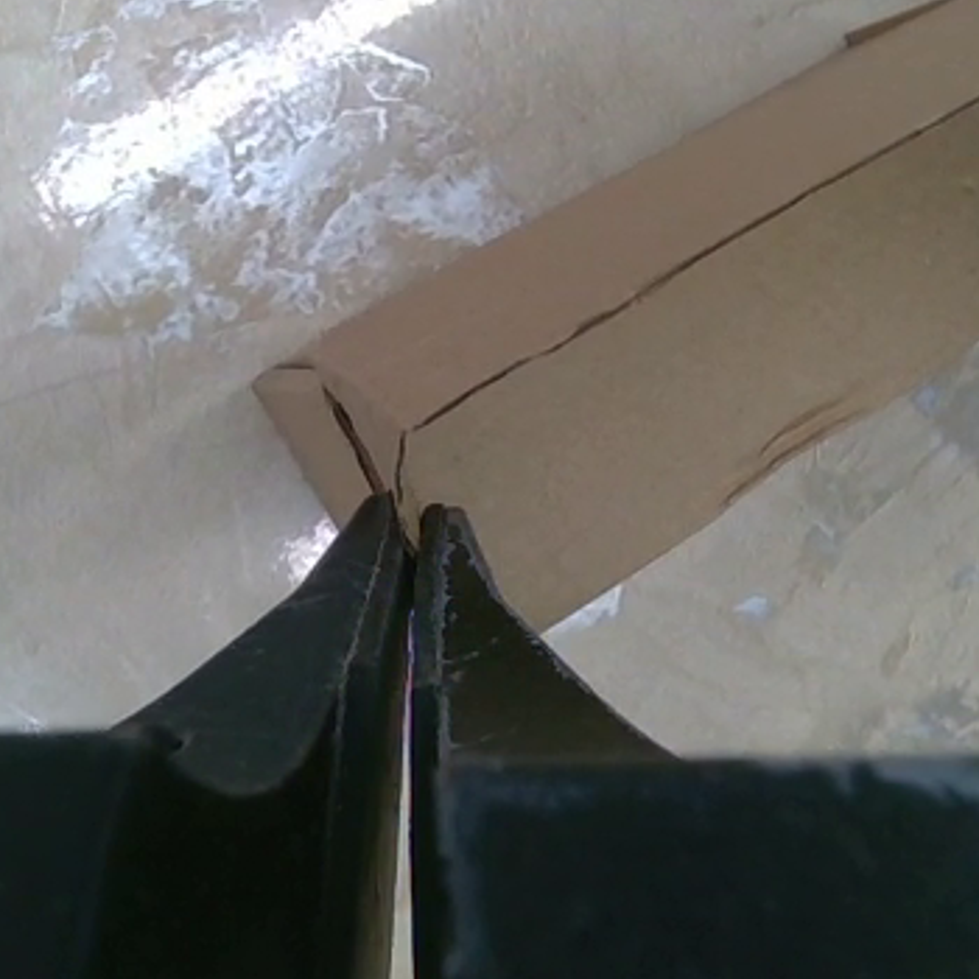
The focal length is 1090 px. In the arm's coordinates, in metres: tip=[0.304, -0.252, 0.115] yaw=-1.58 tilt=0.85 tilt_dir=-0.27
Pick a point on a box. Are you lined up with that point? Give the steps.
Box: pixel (790, 306)
Going straight down, the gripper lands at: (314, 446)
Gap right in the image ≈ 0.067 m
Gap up in the image ≈ 0.031 m
Image right, in the arm's axes = (cos(yaw), sin(yaw)) = (cos(-1.58), sin(-1.58)) = (-0.009, -1.000)
Image up, in the arm's axes = (-sin(yaw), cos(yaw)) = (1.000, -0.009)
Move = gap right × image right + gap up × image up = 0.067 × (-0.009, -1.000) + 0.031 × (1.000, -0.009) = (0.030, -0.067) m
New position = tip + move = (0.304, -0.252) + (0.030, -0.067) = (0.334, -0.319) m
Length of the move = √(0.030² + (-0.067)²) = 0.073 m
Lined up (within 0.02 m)? 0.073 ≥ 0.02, so no
